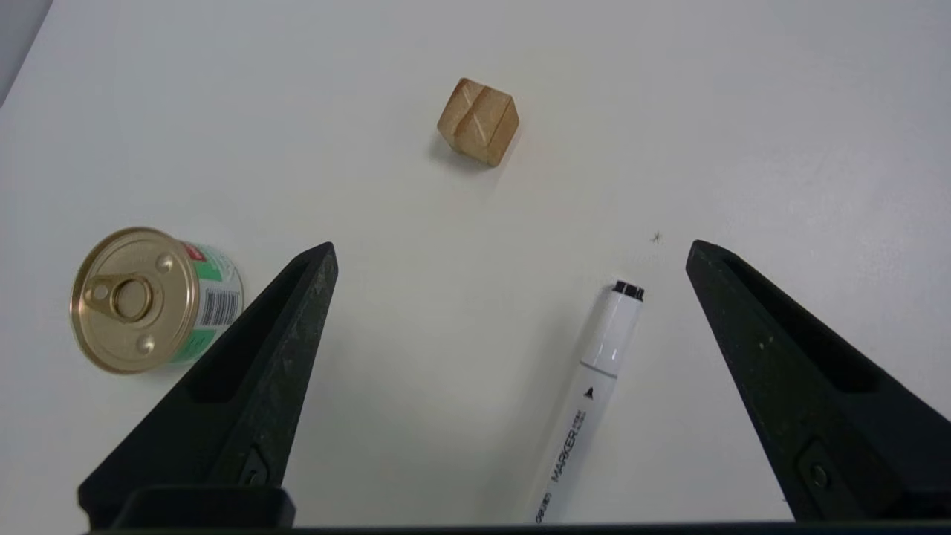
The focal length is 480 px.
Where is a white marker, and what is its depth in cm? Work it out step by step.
Pixel: (596, 376)
Edges: (567, 397), (603, 411)
Apparent size = sqrt((603 - 567)^2 + (411 - 397)^2) = 39 px
True size ≈ 1.5 cm
Depth = focal length * true size / apparent size = 480 * 1.5 / 39 = 18.5 cm
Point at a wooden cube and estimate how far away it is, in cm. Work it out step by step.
Pixel: (477, 125)
Edges: (446, 106), (512, 136)
Apparent size = sqrt((512 - 446)^2 + (136 - 106)^2) = 72 px
True size ≈ 3.2 cm
Depth = focal length * true size / apparent size = 480 * 3.2 / 72 = 21.3 cm
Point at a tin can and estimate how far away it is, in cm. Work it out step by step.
Pixel: (157, 299)
Edges: (140, 227), (169, 362)
Apparent size = sqrt((169 - 140)^2 + (362 - 227)^2) = 138 px
True size ≈ 6.4 cm
Depth = focal length * true size / apparent size = 480 * 6.4 / 138 = 22.3 cm
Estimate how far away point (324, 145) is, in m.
0.248
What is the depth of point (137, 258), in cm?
22.0
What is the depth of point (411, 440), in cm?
21.8
